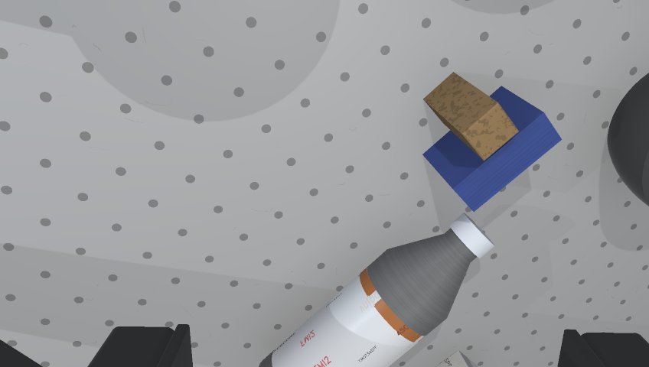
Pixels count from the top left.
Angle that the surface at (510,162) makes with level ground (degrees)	0
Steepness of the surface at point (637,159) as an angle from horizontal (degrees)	88
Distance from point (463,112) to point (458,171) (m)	0.04
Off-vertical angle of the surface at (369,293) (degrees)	16
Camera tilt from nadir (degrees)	32
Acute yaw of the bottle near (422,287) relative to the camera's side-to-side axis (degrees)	44
